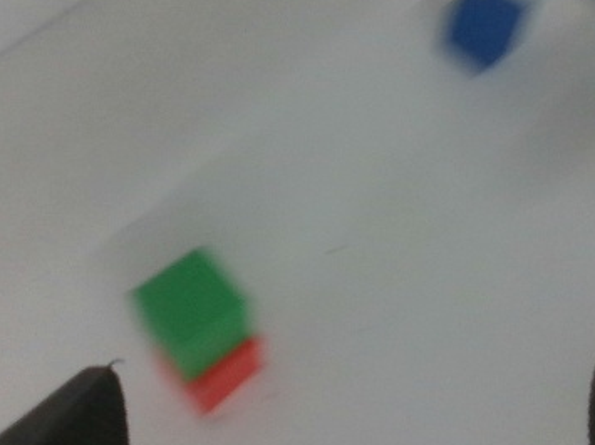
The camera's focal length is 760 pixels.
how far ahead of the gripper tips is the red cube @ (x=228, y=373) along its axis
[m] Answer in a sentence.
The forward distance from the fingertips along the approach axis to the red cube @ (x=228, y=373) is 0.313 meters.
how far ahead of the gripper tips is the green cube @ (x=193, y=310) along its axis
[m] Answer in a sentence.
The forward distance from the fingertips along the approach axis to the green cube @ (x=193, y=310) is 0.281 meters.
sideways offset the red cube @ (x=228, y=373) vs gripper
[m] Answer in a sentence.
For the fingers to line up with the red cube @ (x=228, y=373), the hand should shift 0.069 meters to the left.
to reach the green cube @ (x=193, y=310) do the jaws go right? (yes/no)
No.
